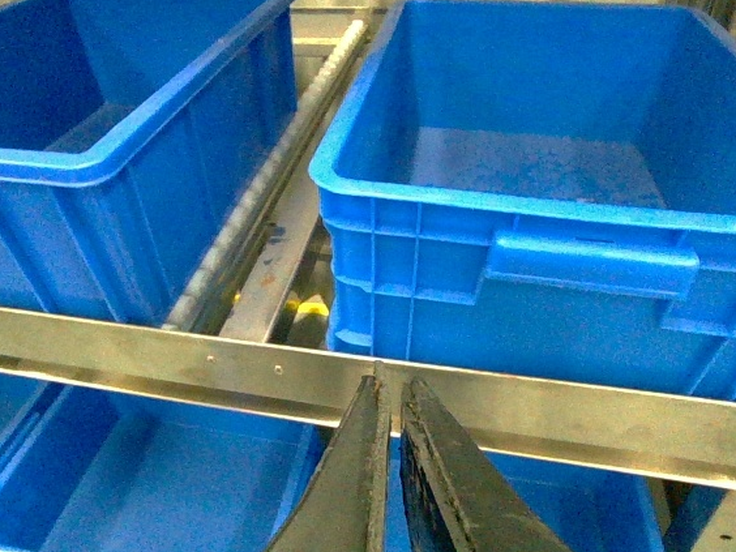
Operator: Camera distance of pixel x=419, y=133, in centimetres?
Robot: It's roughly 72.3 centimetres from the lens.
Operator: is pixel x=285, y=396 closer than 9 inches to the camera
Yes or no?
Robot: No.
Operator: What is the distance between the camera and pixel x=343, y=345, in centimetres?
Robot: That's 39.0 centimetres.
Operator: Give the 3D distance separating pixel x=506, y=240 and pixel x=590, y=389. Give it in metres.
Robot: 0.129 metres
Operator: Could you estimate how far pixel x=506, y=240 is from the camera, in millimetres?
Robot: Roughly 283 millimetres.
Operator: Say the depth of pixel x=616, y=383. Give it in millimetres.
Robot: Its depth is about 369 millimetres.
